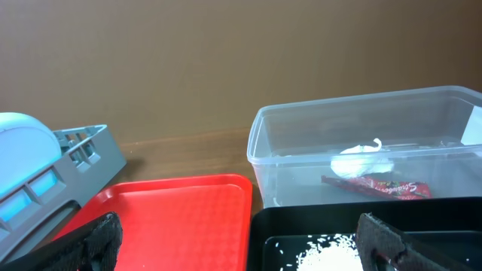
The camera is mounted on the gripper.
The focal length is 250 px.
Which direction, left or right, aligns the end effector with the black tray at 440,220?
From what I can see, right.
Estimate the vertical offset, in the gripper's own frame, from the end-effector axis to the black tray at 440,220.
Move the gripper 12.8 cm down.
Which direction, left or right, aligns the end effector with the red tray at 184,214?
From what I can see, left.
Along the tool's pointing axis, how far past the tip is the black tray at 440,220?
Around 13.5 cm to go.
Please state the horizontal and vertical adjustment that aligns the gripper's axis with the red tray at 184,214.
It's 8.5 cm left and 19.8 cm down.
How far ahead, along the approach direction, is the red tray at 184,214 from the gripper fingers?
Estimated 22.0 cm.
